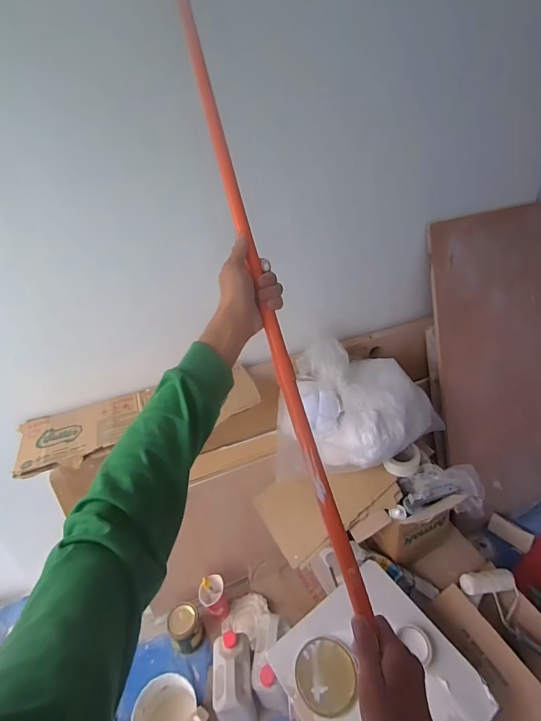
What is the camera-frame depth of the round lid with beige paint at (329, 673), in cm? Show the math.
Edge pixels: (327, 636), (327, 719)
True size parallel to the image plane ≈ 20.7 cm
Size in pixels = 719 − 636 = 83 px
Focal length ≈ 390 px
Distance = focal length × true size / size in pixels = 390 × 20.7 / 83 = 97.3 cm
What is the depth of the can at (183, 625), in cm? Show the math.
Edge pixels: (185, 602), (185, 654)
True size parallel to the image plane ≈ 17.5 cm
Size in pixels = 654 − 602 = 52 px
Distance = focal length × true size / size in pixels = 390 × 17.5 / 52 = 131.2 cm
